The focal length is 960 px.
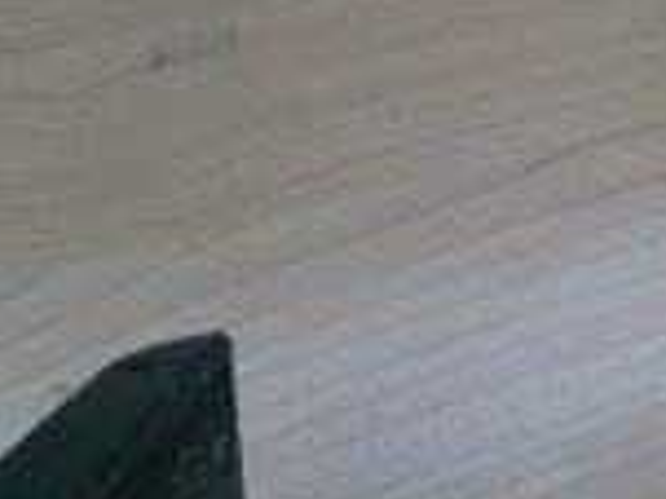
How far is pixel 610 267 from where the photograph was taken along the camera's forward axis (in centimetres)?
20.8

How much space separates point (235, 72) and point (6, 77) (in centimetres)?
5.0

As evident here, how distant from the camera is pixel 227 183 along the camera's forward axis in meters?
0.22

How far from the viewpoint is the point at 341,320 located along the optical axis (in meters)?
0.20

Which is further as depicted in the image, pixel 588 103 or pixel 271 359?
pixel 588 103

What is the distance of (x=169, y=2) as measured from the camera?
251mm

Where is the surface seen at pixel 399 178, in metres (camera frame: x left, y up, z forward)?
(-0.016, 0.016, 0.221)

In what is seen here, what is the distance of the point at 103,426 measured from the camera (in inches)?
3.15

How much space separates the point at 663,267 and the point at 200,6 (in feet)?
0.42

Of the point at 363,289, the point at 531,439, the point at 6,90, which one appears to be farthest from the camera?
the point at 6,90

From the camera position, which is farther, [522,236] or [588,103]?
[588,103]

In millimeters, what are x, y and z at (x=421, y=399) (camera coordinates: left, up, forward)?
(-18, -30, 188)

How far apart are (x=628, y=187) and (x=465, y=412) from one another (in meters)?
0.07

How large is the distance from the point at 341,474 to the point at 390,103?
0.10m

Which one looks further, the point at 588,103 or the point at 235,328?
the point at 588,103

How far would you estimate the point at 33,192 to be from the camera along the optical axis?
216mm

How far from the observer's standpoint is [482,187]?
22.0 cm

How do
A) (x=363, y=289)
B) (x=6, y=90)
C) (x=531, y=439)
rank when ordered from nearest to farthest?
(x=531, y=439), (x=363, y=289), (x=6, y=90)

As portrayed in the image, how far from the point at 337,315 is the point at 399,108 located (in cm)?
6.0

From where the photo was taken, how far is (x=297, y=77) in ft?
0.78

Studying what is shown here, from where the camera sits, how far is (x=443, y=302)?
20.2 centimetres

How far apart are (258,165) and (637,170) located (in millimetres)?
89

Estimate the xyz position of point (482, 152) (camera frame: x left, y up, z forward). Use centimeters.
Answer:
(-3.6, 2.3, 22.6)
